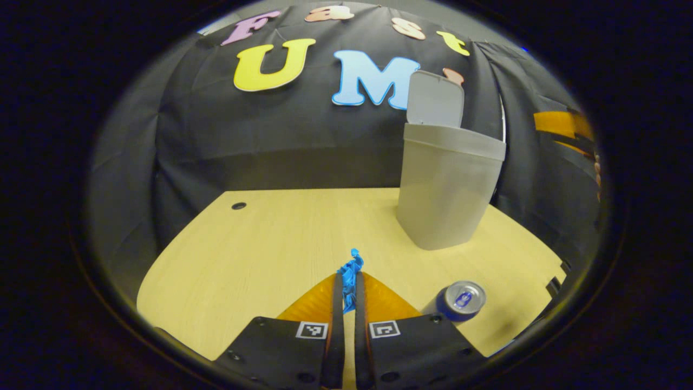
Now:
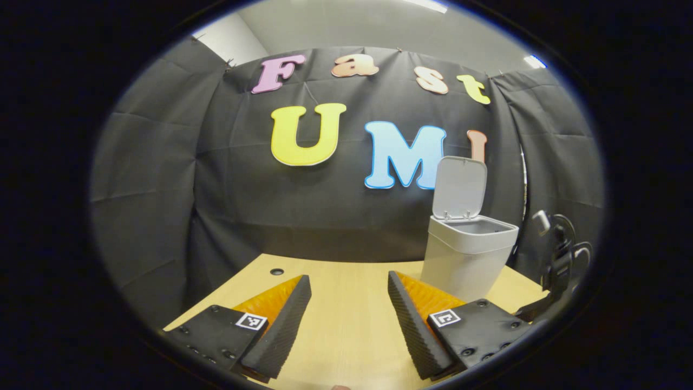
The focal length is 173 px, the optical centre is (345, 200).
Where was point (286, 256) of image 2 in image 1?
[250, 189]
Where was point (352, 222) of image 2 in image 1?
[318, 143]
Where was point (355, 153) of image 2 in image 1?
[322, 75]
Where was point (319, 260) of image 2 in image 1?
[285, 189]
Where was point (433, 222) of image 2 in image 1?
[409, 126]
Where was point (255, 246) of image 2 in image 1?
[217, 184]
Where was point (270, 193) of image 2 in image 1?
[230, 123]
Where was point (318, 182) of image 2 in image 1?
[282, 104]
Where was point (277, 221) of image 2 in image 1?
[238, 151]
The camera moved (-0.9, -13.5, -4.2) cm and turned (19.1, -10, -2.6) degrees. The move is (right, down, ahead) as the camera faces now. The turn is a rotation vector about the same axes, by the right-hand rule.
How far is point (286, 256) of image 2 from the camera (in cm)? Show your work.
Same point in image 1: (250, 189)
Lens distortion: too large to triangulate
Estimated depth ≈ 76.2 cm
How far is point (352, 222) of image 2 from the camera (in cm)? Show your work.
Same point in image 1: (318, 143)
Lens distortion: too large to triangulate
Estimated depth ≈ 74.0 cm
